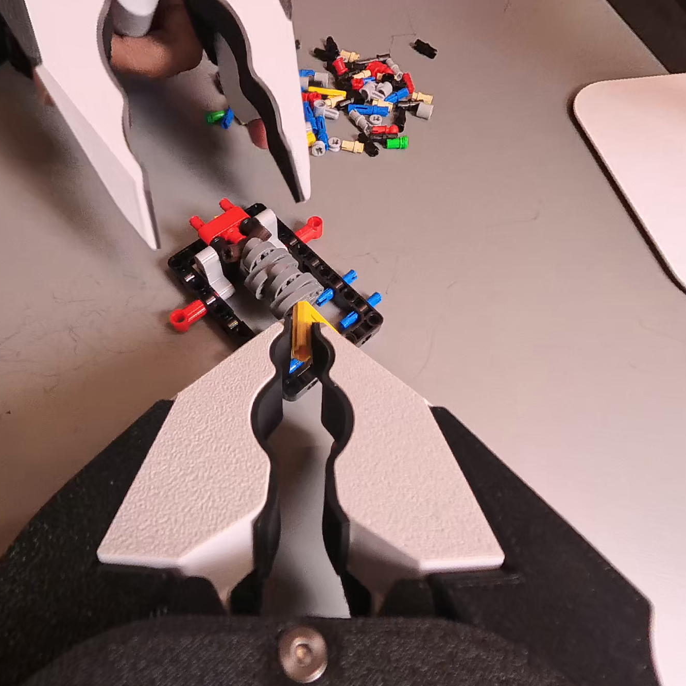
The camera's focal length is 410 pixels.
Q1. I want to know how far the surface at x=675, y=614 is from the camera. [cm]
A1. 15.3 cm

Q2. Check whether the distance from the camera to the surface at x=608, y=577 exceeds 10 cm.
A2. no

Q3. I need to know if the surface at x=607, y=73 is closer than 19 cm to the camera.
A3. no

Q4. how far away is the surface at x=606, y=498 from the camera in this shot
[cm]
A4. 16.9 cm

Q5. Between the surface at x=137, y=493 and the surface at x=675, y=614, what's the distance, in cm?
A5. 18.6 cm

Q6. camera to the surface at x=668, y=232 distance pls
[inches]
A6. 9.1 in

